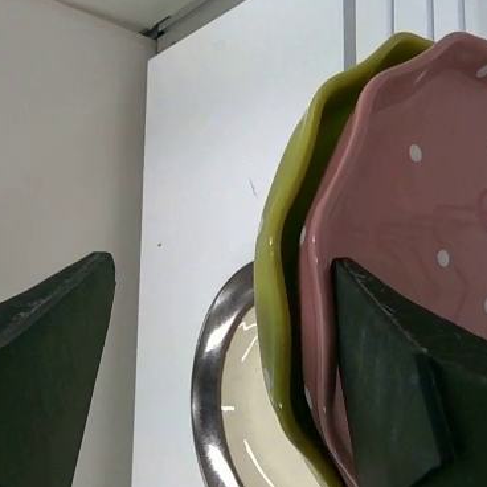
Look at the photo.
Projected onto the approach axis, the distance from the fingertips to the lime green bowl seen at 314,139 comes to 0.033 meters.
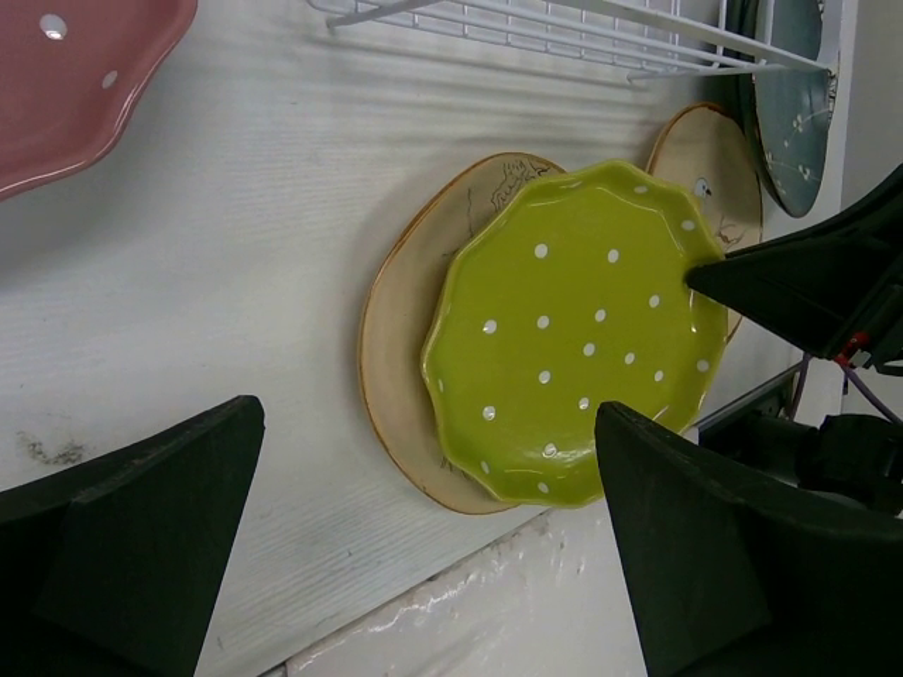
Projected onto the approach axis, the distance from the fingertips to the pink bowl seen at 79,59 comes to 0.081 meters.
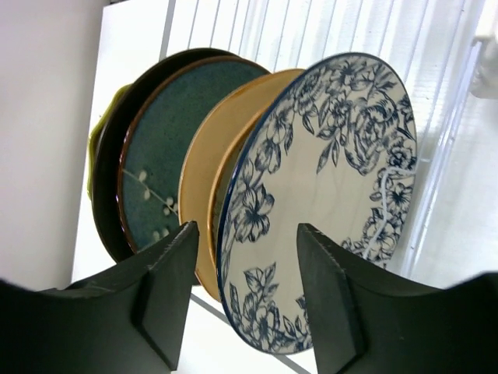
Projected onto the approach axis, the distance from the fingertips to the bird-print bowl seen at 327,160 comes to 0.072 meters.
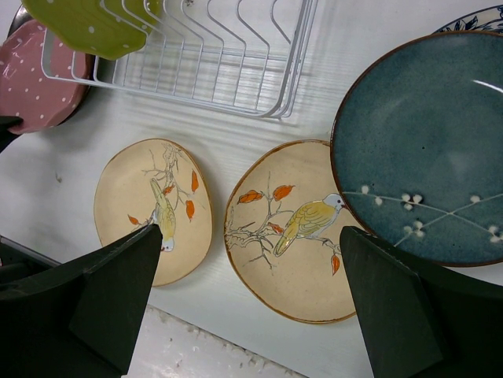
Projected onto the approach axis, the distance from the fingertips to the dark teal bowl seen at 418,131 comes to 0.156 meters.
